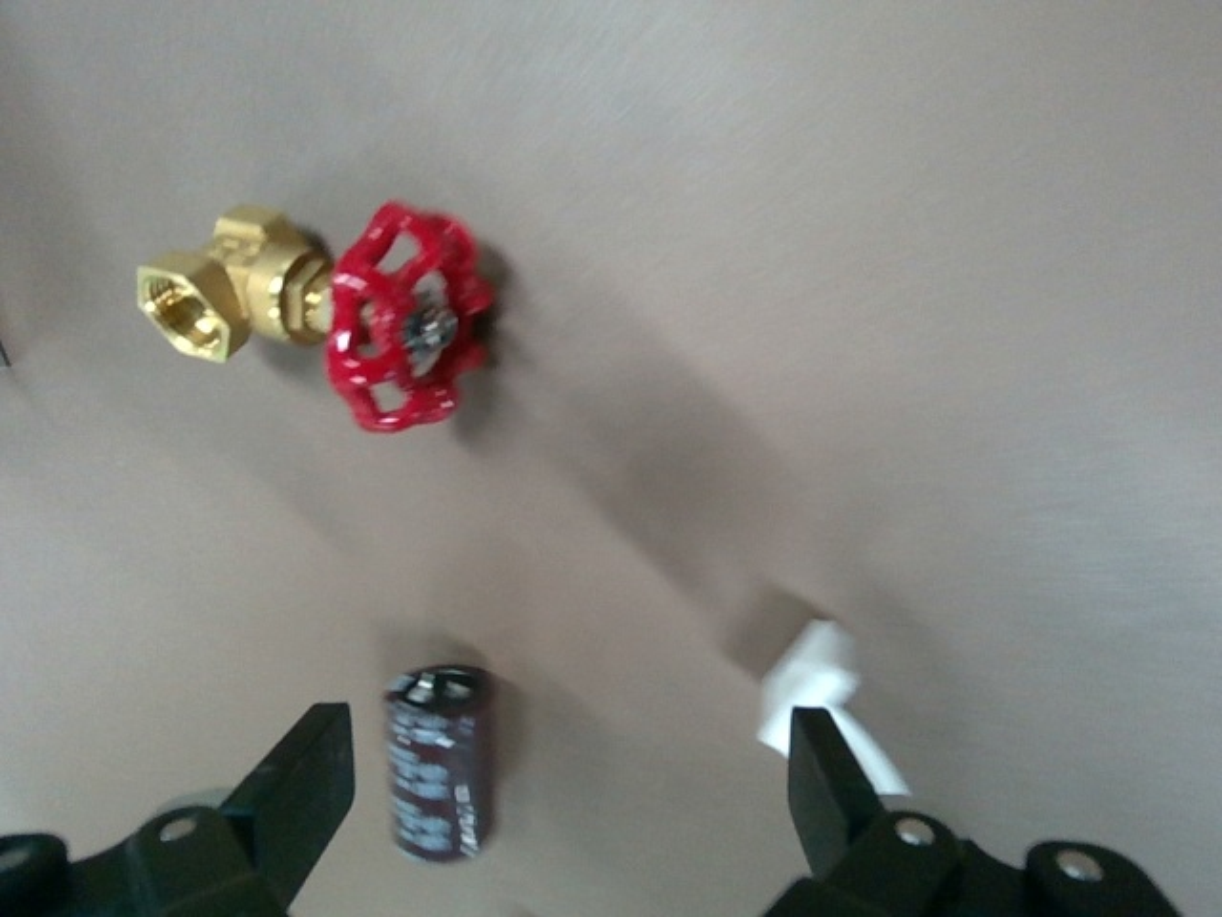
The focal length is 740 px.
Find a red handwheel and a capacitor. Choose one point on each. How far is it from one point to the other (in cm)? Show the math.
Red handwheel: pixel (365, 316), depth ≈ 14.9 cm
Capacitor: pixel (440, 789), depth ≈ 19.7 cm
Gap in the image plane ≈ 11.7 cm
Depth gap = 19.7 − 14.9 = 4.8 cm
Distance = √(gap in the image plane² + depth gap²) = √(11.7² + 4.8²) = 12.6 cm
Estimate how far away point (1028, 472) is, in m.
0.17
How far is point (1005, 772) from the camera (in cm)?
19.2
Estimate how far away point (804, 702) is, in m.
0.17
